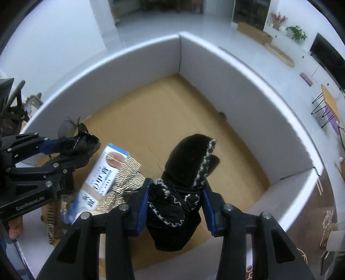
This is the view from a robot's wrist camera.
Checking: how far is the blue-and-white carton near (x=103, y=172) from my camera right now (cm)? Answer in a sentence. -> The blue-and-white carton near (x=103, y=172) lies at roughly 16.9cm from the camera.
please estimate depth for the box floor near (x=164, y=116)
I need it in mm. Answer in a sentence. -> From where the picture was taken, the box floor near (x=164, y=116) is about 240mm away.
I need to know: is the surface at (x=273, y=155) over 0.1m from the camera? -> Yep.
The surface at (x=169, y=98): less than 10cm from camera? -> Nope.
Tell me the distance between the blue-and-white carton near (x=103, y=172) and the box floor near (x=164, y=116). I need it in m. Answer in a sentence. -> The vector from the blue-and-white carton near (x=103, y=172) to the box floor near (x=164, y=116) has a length of 0.143m.
